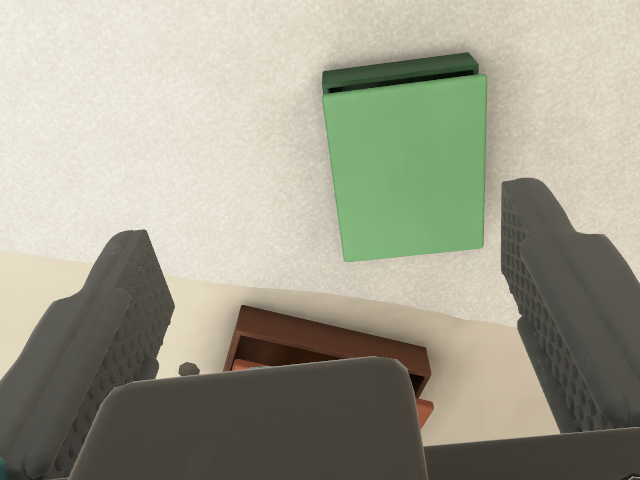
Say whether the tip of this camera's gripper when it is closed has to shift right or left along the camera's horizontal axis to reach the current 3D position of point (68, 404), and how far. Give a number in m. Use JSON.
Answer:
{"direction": "left", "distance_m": 0.048}

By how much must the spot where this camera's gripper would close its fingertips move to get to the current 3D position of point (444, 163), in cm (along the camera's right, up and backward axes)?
(6.3, 4.2, -13.6)

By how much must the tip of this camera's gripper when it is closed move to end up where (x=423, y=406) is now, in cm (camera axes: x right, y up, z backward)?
(6.6, -10.6, -21.2)

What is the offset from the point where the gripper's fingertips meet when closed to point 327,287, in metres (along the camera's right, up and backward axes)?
(0.003, -0.031, -0.233)

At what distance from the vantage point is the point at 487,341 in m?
0.417

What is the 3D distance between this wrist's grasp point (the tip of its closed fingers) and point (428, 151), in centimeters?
15.1

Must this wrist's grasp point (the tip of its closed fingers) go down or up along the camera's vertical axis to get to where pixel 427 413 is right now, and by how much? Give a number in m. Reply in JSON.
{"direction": "down", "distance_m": 0.112}

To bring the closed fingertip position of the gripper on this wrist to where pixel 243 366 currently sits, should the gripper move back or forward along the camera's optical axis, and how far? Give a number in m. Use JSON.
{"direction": "forward", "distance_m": 0.195}

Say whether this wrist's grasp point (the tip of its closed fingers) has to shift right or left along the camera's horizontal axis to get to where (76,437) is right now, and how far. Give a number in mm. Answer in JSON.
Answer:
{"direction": "left", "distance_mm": 49}

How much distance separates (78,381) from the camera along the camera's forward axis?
0.109m

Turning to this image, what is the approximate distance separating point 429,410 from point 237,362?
0.129 metres

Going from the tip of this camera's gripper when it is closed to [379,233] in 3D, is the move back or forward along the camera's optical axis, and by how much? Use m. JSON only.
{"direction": "forward", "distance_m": 0.159}

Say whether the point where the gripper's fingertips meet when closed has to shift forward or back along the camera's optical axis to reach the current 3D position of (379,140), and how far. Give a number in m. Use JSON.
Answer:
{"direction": "forward", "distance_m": 0.130}

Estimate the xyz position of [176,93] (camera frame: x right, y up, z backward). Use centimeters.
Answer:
(-8.1, 8.3, -32.1)

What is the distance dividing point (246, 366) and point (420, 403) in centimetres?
11.6

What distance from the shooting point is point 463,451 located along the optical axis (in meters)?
0.070

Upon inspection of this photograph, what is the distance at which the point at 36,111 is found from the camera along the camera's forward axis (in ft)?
1.074

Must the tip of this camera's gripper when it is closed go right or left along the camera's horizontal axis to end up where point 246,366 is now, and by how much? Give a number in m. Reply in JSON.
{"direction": "left", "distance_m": 0.048}

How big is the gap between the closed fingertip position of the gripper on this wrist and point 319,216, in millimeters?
205
